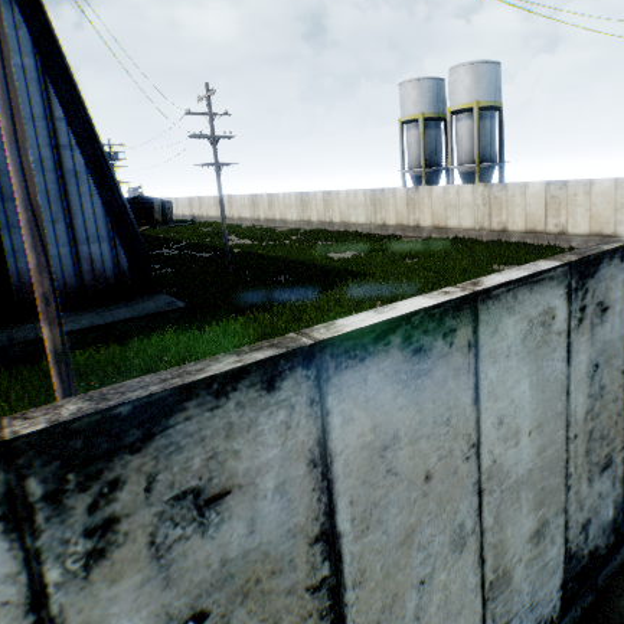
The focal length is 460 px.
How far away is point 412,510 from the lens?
2.92 m

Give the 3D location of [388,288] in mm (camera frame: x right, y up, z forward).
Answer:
(3104, 962, 18114)

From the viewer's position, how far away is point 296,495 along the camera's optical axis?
2399mm

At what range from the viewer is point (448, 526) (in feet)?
10.4

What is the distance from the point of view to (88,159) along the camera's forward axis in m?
17.2

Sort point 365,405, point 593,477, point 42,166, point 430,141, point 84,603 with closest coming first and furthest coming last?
point 84,603 → point 365,405 → point 593,477 → point 42,166 → point 430,141

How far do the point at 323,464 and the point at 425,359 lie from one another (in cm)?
84

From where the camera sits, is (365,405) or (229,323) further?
(229,323)

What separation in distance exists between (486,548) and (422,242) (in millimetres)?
26775

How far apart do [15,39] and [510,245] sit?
926 inches

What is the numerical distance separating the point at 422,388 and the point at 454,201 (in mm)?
29012

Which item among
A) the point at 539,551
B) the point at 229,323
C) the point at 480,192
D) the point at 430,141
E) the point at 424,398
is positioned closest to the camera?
the point at 424,398

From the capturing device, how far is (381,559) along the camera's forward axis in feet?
9.30

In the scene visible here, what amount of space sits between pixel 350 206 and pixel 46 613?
126 ft

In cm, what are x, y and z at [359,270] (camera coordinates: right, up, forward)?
(238, 207, 2201)

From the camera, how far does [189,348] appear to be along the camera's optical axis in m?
13.5

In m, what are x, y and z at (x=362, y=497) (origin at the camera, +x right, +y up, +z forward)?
(0.30, -1.02, 2.66)

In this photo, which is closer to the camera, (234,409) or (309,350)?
(234,409)

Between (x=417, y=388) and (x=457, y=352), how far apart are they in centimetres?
39

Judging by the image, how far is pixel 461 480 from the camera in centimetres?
316

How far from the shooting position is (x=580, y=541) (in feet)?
14.4

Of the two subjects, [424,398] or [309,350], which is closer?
[309,350]

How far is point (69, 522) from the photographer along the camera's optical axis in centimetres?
185
